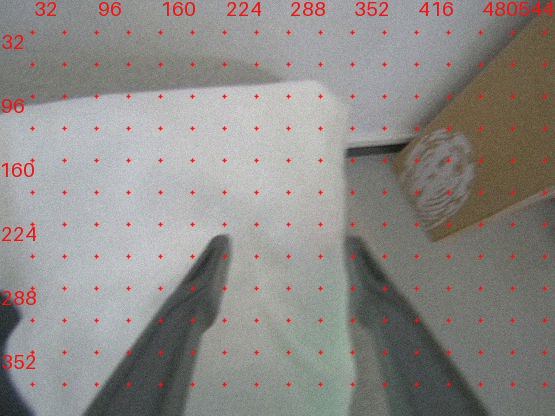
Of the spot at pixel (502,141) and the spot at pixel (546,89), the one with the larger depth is the spot at pixel (502,141).
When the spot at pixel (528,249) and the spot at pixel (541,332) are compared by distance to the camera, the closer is the spot at pixel (541,332).
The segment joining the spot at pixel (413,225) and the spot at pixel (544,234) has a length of 45.2 centimeters.
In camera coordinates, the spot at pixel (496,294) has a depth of 66.0 centimeters.
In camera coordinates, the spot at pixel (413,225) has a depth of 68.8 centimeters.
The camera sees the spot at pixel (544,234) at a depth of 78.3 centimeters.
